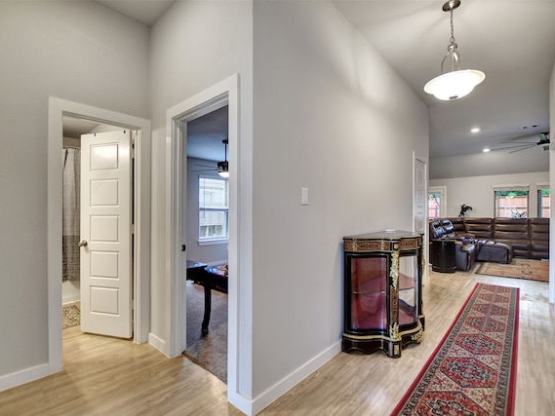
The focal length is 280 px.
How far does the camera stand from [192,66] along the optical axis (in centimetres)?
221

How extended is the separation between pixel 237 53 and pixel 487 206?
9580 millimetres

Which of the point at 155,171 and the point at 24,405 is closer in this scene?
the point at 24,405

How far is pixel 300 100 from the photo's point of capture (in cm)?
212

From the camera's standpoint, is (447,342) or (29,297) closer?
(29,297)

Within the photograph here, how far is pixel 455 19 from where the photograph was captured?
2726 mm

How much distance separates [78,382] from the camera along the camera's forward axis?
6.59 ft

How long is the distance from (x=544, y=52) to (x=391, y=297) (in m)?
3.37

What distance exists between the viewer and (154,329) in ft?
8.47

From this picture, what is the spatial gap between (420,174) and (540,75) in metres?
1.87

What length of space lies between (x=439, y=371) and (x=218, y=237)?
5657 millimetres

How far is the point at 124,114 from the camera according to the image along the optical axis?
2517mm

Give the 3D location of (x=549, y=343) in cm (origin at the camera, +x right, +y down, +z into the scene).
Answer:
(251, 125, 269)

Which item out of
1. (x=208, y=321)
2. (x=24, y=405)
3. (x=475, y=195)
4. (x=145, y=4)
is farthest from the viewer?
(x=475, y=195)

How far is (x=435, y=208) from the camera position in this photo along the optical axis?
9669 mm

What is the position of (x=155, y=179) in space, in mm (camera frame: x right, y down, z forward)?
(-1133, -262, 2580)

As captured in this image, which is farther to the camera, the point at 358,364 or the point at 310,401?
the point at 358,364

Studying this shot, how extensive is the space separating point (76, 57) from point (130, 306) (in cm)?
221

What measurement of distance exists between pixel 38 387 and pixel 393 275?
9.18 feet

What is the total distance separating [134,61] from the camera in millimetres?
2612

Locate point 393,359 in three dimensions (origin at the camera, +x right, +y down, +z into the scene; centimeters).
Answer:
(96, 125, 237)

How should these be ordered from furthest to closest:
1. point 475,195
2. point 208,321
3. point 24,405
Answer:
point 475,195 → point 208,321 → point 24,405

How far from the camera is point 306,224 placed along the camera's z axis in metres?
2.16
